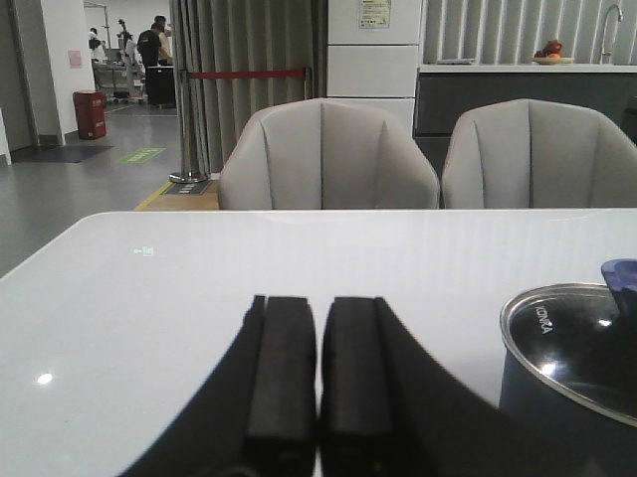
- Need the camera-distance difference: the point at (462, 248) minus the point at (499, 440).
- approx. 64.1 centimeters
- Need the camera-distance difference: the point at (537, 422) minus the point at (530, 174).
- approx. -87.6 centimeters
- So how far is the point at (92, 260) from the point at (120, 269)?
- approx. 5.5 centimeters
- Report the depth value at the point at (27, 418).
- approx. 37.9 centimeters
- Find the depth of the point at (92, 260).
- approx. 65.9 centimeters
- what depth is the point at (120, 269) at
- approx. 63.3 centimeters
